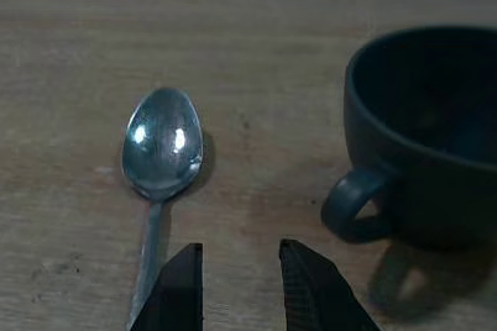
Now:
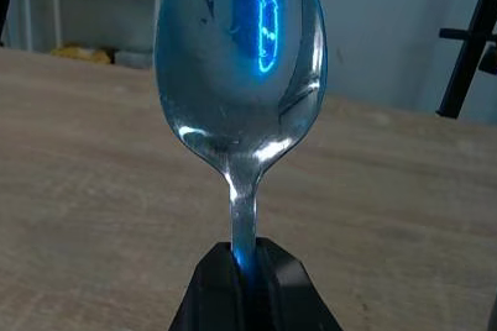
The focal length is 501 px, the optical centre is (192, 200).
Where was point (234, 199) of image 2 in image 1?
moved
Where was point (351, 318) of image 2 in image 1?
[231, 137]
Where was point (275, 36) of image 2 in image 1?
out of view
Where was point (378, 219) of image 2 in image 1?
[276, 37]
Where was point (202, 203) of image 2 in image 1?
[82, 51]
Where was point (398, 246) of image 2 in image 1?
[294, 60]
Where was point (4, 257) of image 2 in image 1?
out of view
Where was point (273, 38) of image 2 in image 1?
out of view
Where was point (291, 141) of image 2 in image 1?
moved
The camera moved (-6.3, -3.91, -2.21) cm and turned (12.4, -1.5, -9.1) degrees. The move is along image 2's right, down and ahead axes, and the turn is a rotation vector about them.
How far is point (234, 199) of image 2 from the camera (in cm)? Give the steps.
In image 1: it moved, so can't triangulate
Depth by eye ~ 10.9 cm
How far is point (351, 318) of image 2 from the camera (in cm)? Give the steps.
In image 1: (231, 137)
Lens distortion: small
Corrected for the turn = (231, 137) rotated by (-12.4, 1.5, 9.1) degrees = (245, 253)
Parallax in x = 245 - 351 = -106 px
Pixels from centre = 245 - 192 = 53 px
Depth = (focal length * move right - pixels from centre * move ahead) / parallax = (501 * (-6.3) - 53 * (-2.21)) / (-106) = (-3156.3 - (-117.13)) / (-106) = -3039.17 / (-106) = 28.7 cm
